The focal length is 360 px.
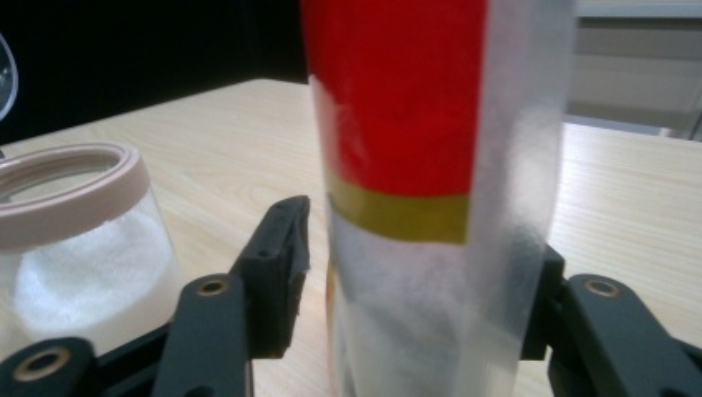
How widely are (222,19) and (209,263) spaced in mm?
811

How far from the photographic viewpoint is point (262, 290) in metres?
0.072

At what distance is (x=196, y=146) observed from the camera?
44.1 cm

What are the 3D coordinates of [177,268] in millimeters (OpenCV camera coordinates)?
(-103, 42, 214)

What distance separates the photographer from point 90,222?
0.501 ft

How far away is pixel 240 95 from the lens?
0.638 meters

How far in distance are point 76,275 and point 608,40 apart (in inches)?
49.36

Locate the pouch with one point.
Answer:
(414, 166)

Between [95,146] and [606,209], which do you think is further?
[606,209]

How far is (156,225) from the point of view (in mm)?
189

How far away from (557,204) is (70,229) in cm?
31.5

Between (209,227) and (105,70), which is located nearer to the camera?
(209,227)

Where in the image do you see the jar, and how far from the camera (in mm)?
(83, 240), 156 mm

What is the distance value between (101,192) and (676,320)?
28.8cm

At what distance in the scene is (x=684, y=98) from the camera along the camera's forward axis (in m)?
0.939

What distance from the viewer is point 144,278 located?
0.604 feet

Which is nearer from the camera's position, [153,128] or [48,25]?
[153,128]

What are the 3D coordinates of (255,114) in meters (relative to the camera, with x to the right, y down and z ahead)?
(-0.140, -0.124, 0.534)

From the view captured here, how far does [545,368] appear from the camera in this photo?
0.169 metres
